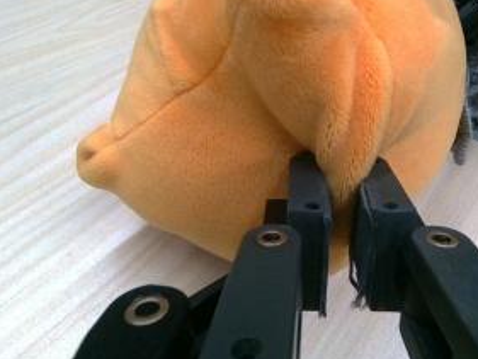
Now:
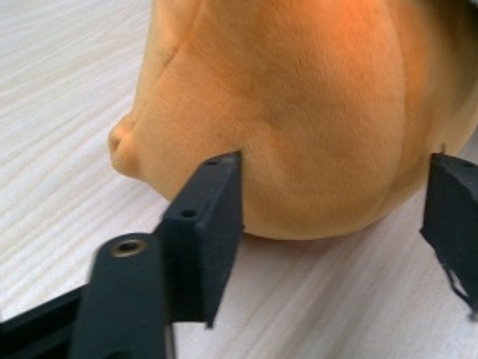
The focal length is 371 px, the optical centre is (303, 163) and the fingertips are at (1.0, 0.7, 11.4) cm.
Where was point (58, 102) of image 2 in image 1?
[9, 92]
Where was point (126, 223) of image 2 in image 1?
[81, 229]
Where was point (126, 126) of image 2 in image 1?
[106, 139]
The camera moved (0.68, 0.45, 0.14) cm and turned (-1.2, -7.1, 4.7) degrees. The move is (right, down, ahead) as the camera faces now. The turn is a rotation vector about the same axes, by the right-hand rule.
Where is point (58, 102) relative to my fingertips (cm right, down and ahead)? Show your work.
In image 1: (9, 92)
Lens distortion: small, but the point shifts too little to triangulate reliably
Depth by eye ≈ 20.8 cm
Right of the camera ≈ -13.9 cm
Down from the camera ≈ -3.4 cm
Offset = (right, down, depth) - fingertips = (-13.9, -3.4, 20.8) - (1.0, 0.7, 11.4) = (-14.9, -4.1, 9.4) cm
Would the fingertips close on that exact spot? no
